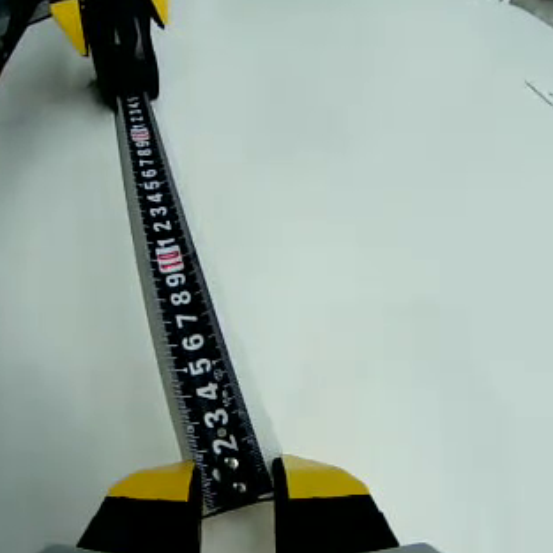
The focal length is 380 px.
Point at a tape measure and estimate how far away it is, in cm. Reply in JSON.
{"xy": [204, 394], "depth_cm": 12.9}
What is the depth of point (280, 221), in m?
0.186
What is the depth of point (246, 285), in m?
0.168
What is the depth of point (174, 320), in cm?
14.7
